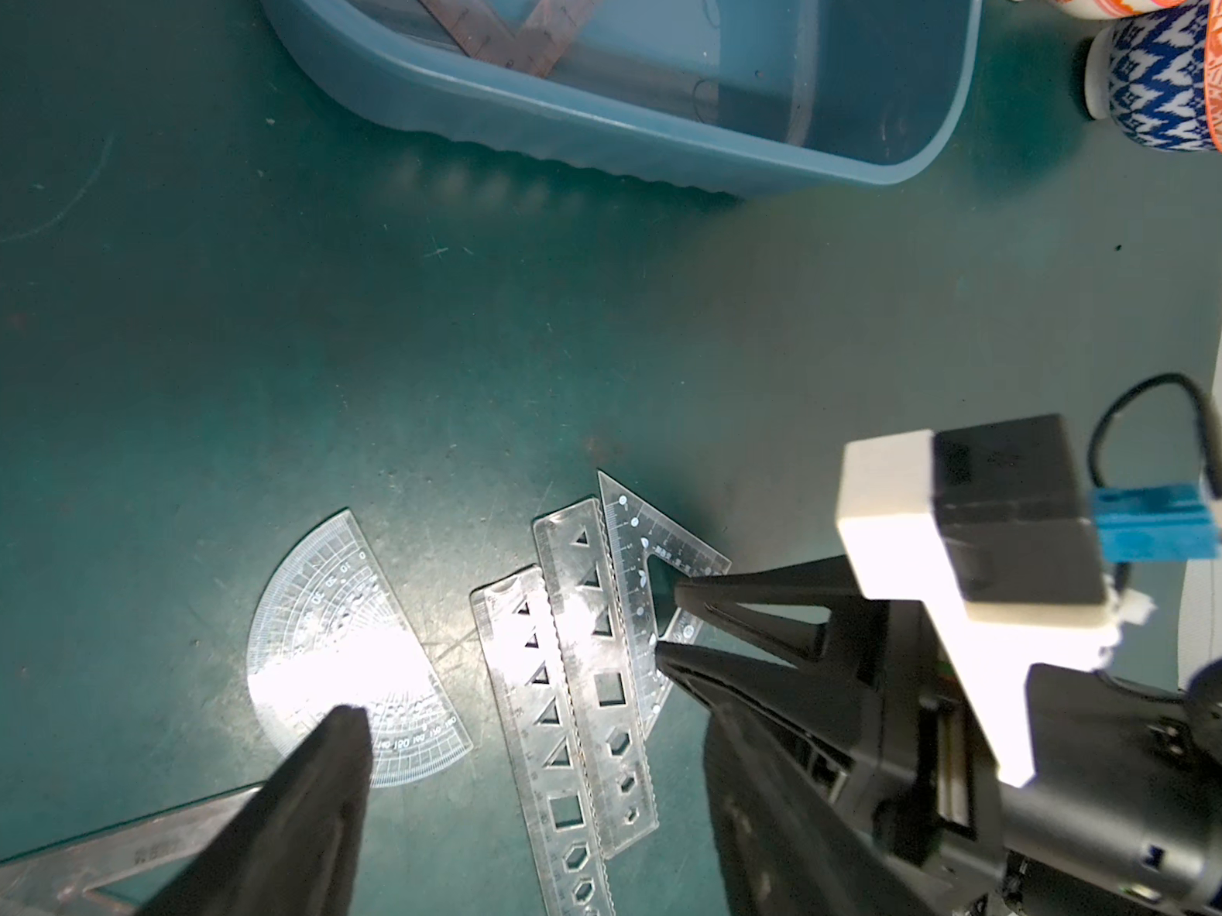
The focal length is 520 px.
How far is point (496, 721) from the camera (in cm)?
21.3
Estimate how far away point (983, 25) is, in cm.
28.3
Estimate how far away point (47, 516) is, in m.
0.148
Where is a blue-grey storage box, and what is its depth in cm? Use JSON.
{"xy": [607, 117], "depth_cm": 13.1}
